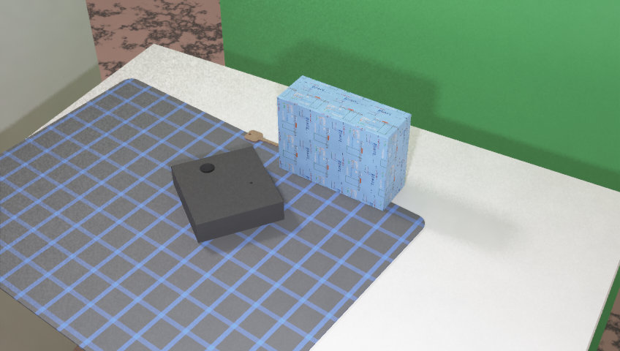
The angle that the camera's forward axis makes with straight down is 50 degrees.
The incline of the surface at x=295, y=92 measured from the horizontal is 0 degrees.
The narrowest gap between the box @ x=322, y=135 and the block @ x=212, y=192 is 31 mm.
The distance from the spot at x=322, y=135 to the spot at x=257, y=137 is 170 mm.
